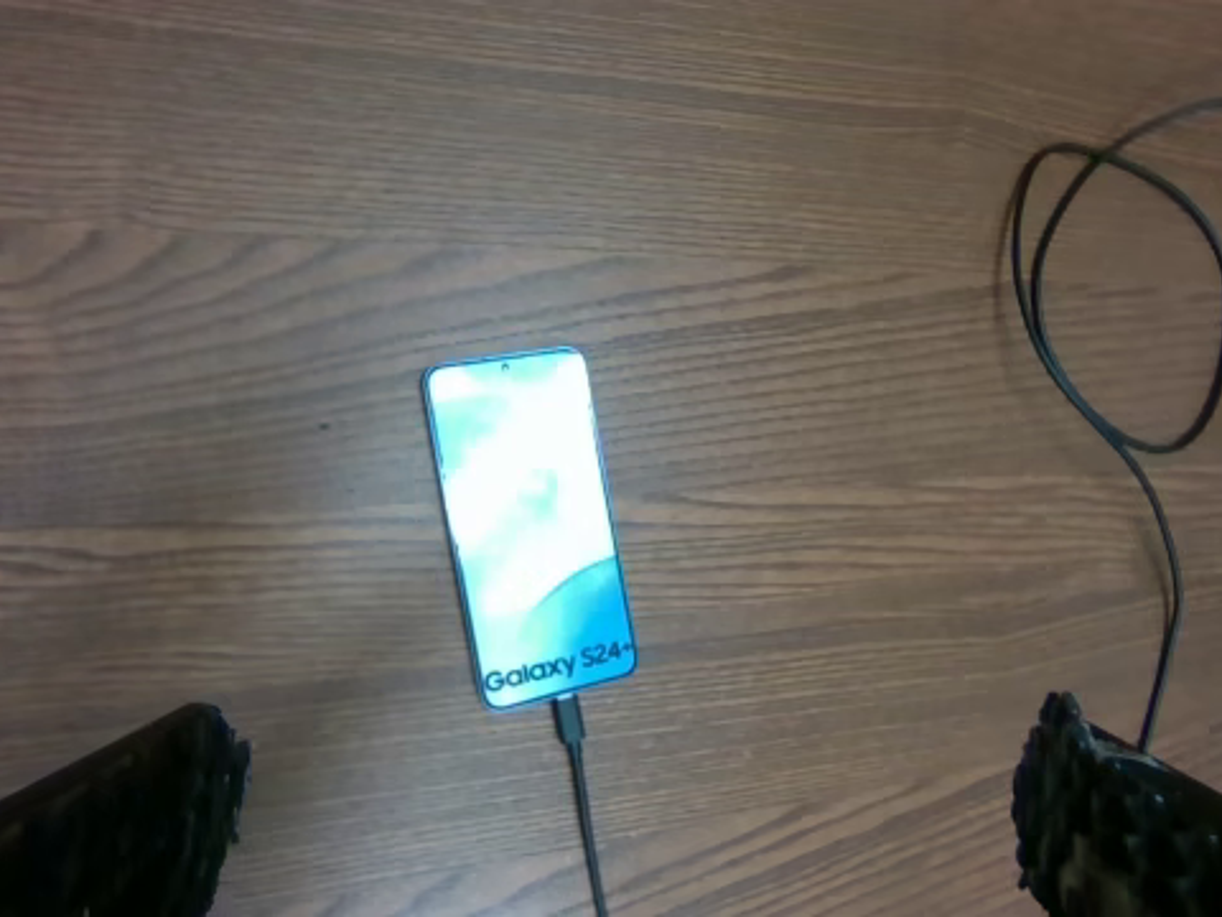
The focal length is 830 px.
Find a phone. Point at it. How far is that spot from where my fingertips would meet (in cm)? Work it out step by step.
Where the fingertips would meet: pixel (633, 753), depth ≈ 9.5 cm
Phone: pixel (512, 403), depth ≈ 38.0 cm
Forward = object depth − fingertip depth = 38.0 − 9.5 = 28.5 cm
Right of the fingertips ≈ -5.8 cm
Down from the fingertips ≈ -6.0 cm
Distance = √(forward² + right² + down²) = √(28.5² + (-5.8)² + (-6.0)²) = 29.7 cm
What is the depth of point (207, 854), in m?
0.09
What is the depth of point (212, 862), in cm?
9.2
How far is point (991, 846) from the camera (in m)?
0.47
